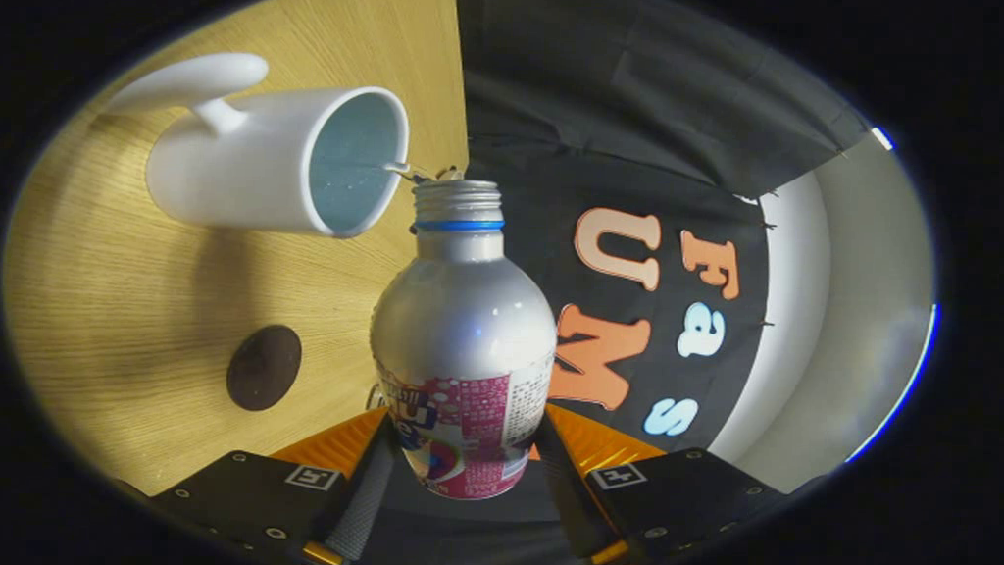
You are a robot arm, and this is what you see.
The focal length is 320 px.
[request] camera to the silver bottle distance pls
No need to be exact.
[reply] around 9 cm
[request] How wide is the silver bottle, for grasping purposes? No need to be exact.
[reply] around 6 cm
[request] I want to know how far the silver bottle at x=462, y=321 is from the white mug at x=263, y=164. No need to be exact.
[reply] around 8 cm
